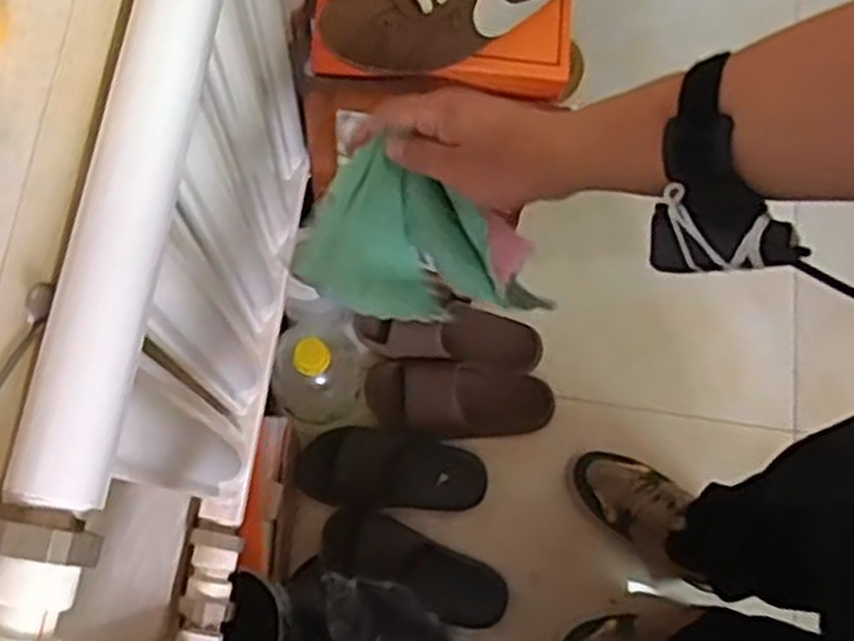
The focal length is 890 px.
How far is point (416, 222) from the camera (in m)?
0.550
